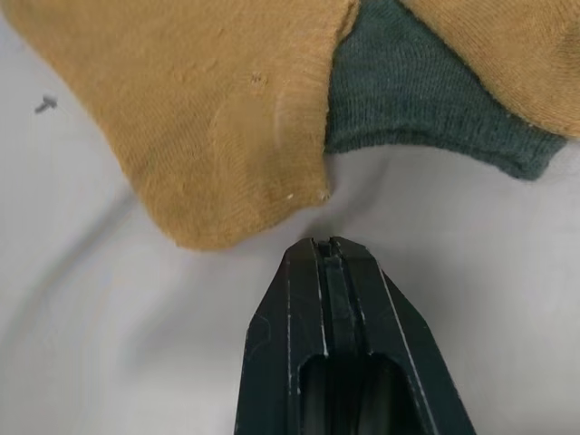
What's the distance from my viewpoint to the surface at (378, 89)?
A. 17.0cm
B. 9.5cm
B. 9.5cm
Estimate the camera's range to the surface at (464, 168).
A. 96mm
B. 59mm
A. 96mm
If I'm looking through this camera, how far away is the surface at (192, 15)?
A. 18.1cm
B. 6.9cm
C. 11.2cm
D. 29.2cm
C. 11.2cm
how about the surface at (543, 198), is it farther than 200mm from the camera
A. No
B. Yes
A. No
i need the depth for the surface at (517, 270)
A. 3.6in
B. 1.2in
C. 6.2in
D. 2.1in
A. 3.6in
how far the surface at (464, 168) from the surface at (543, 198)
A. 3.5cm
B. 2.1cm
B. 2.1cm
